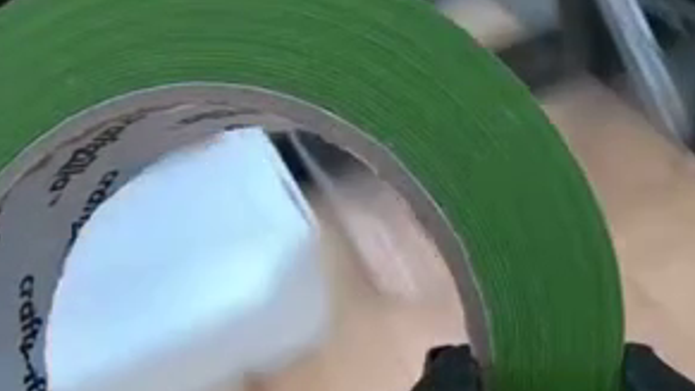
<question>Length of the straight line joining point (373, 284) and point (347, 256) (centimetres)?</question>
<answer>3.6</answer>
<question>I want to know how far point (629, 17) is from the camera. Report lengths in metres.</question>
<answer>0.531</answer>
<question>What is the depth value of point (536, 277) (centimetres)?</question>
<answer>10.0</answer>
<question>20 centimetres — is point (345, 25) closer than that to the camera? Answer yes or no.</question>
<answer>Yes.</answer>
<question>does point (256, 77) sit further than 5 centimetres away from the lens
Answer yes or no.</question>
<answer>Yes.</answer>
